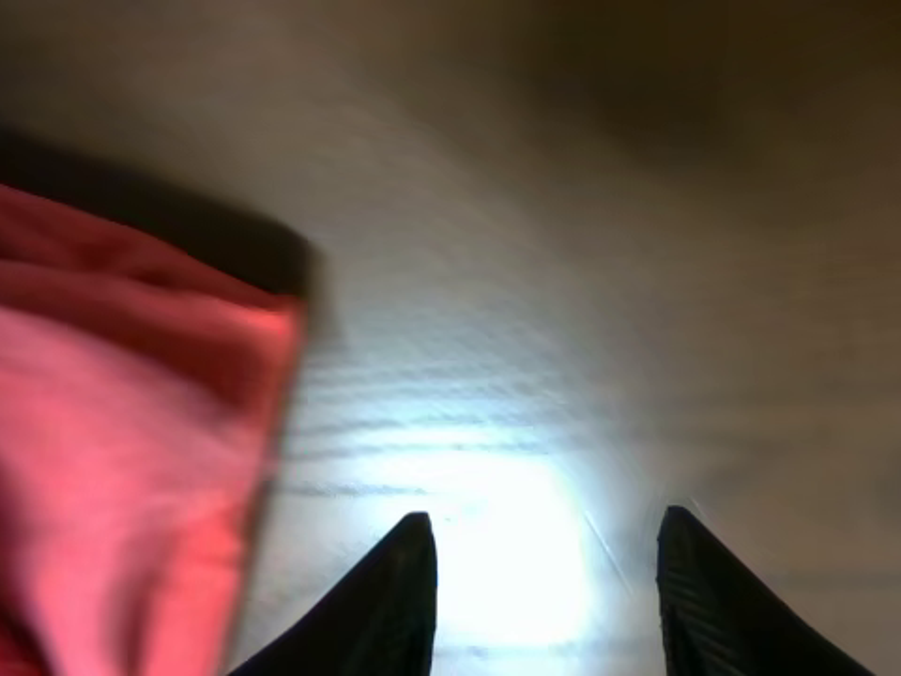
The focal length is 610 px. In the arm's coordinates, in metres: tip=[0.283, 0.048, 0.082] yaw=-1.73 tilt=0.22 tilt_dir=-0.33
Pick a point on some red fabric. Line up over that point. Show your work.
Red fabric: at (121, 350)
Where the gripper would land: (532, 383)
Gap right in the picture: about -0.110 m
Gap up in the picture: about 0.015 m
Picture right, in the arm's axes = (cos(yaw), sin(yaw)) = (cos(-1.73), sin(-1.73)) = (-0.159, -0.987)
Picture up, in the arm's axes = (-sin(yaw), cos(yaw)) = (0.987, -0.159)
Move = gap right * picture right + gap up * picture up = -0.110 * (-0.159, -0.987) + 0.015 * (0.987, -0.159) = (0.032, 0.106) m
New position = tip + move = (0.283, 0.048) + (0.032, 0.106) = (0.315, 0.154) m
Length of the move = sqrt(0.032^2 + 0.106^2) = 0.111 m
Lined up to begin with (within 0.02 m)? 0.111 >= 0.02, so no
